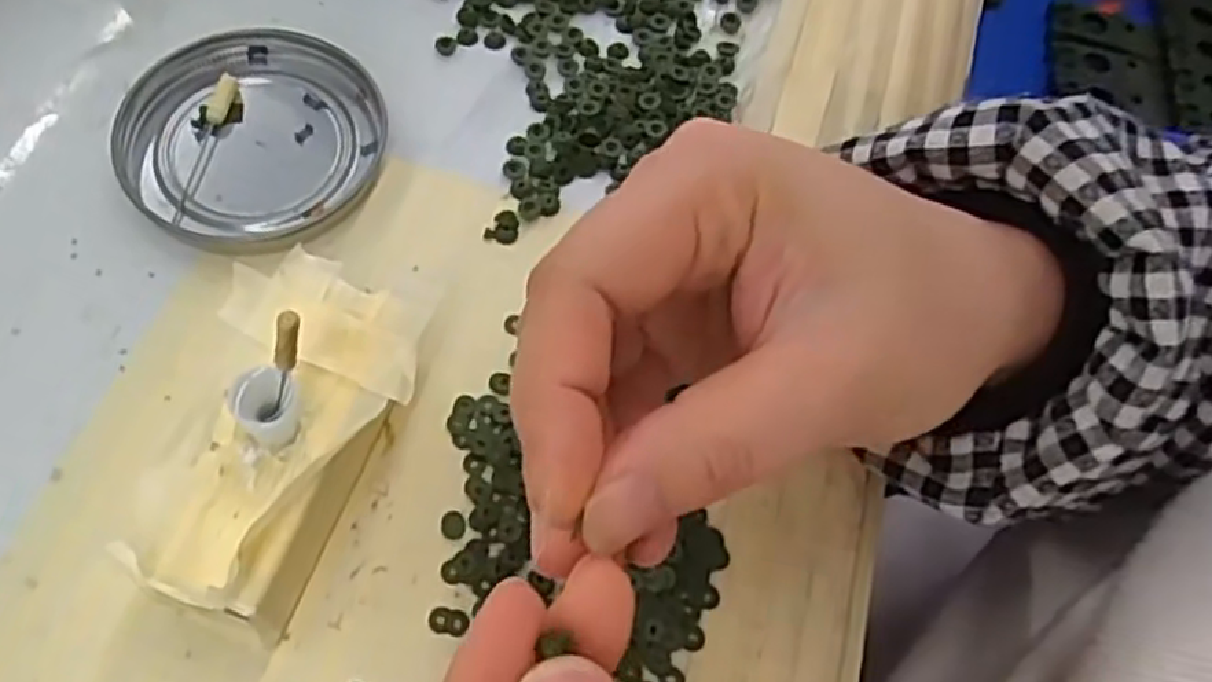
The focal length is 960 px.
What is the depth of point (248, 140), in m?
0.288
